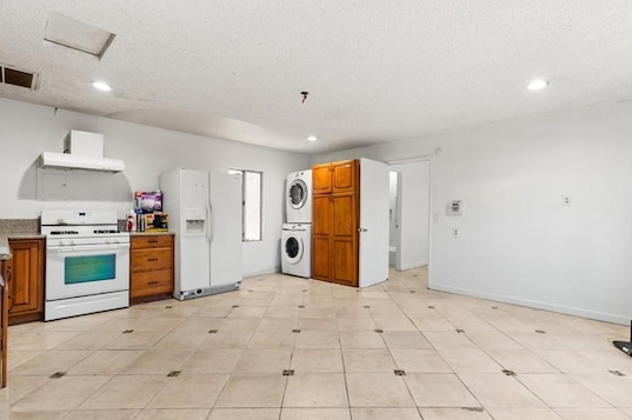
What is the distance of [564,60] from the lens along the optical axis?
8.43 feet

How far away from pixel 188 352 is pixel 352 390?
5.06ft

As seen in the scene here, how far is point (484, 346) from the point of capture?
9.50 feet

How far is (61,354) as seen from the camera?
2798 mm

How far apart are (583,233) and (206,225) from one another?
201 inches

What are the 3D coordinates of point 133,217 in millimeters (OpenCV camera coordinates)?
(-2620, 103, 4567)

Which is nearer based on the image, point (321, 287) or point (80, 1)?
point (80, 1)

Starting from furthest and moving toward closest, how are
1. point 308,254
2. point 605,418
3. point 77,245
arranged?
point 308,254
point 77,245
point 605,418

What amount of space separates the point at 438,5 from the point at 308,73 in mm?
1304

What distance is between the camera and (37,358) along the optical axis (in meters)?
2.73

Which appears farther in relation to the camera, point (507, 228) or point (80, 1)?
point (507, 228)

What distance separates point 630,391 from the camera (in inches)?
83.7

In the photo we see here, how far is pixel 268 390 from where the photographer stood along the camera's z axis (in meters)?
2.21

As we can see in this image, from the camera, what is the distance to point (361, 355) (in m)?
2.73

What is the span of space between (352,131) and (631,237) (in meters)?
3.76

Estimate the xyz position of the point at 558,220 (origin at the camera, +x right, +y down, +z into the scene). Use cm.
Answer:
(318, 14, 392)

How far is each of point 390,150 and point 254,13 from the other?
4078mm

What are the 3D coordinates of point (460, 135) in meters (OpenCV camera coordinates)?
(2.32, -1.18, 4.84)

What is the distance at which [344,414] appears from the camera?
6.29 feet

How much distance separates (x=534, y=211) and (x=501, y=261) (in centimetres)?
84

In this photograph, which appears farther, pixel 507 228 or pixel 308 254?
pixel 308 254

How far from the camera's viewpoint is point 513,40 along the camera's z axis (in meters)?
2.29

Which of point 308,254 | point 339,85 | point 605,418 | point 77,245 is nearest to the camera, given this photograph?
point 605,418
